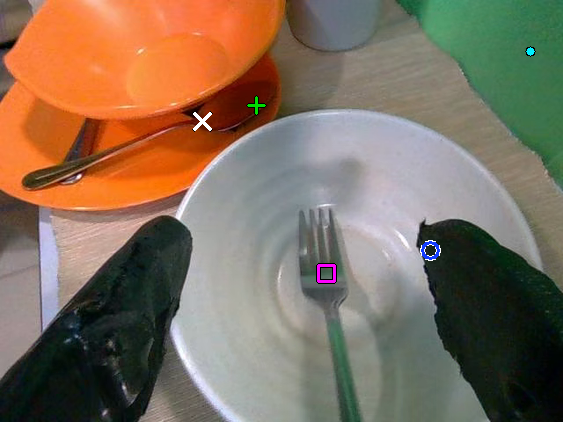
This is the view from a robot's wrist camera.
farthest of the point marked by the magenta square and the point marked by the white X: the point marked by the white X
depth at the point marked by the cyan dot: 198 mm
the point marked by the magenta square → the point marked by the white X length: 131 mm
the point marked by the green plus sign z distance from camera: 242 mm
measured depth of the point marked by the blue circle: 96 mm
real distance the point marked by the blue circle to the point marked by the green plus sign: 176 mm
